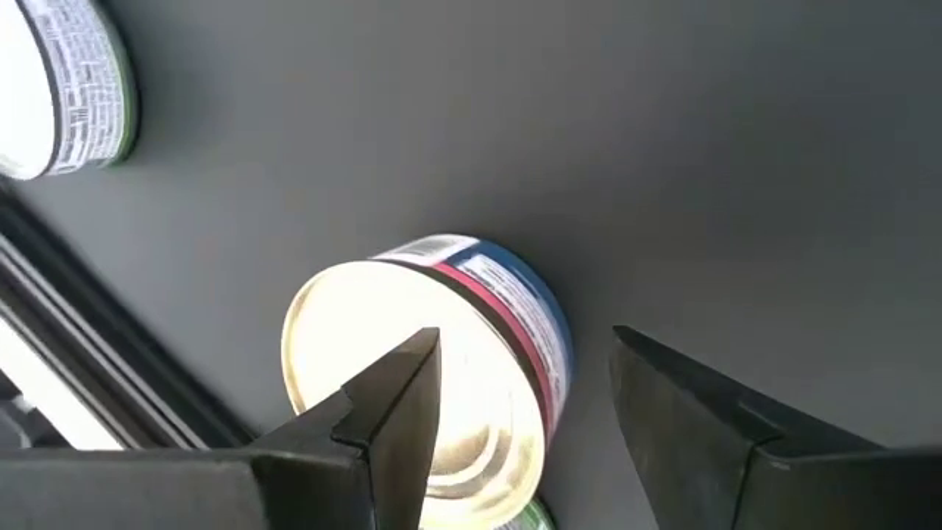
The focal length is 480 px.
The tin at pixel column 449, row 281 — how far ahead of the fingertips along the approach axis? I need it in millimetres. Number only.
13
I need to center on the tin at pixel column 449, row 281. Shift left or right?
left
